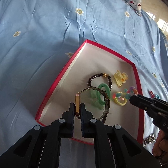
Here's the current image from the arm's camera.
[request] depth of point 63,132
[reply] 64mm
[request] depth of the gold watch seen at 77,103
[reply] 111mm
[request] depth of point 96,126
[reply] 68mm
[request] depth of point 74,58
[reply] 184mm
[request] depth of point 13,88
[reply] 118mm
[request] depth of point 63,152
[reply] 89mm
